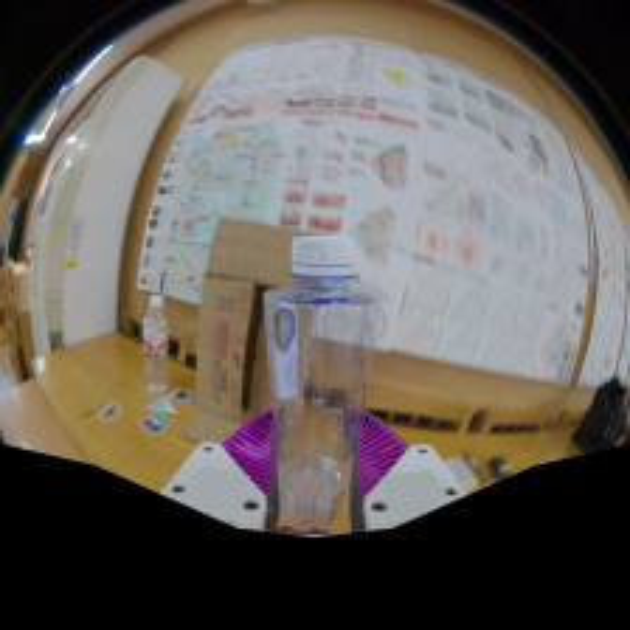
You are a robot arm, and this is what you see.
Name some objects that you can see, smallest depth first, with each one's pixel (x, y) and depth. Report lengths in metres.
- small sticker card: [153, 426], 0.367 m
- small sticker card: [164, 406], 0.441 m
- small sticker card: [178, 395], 0.500 m

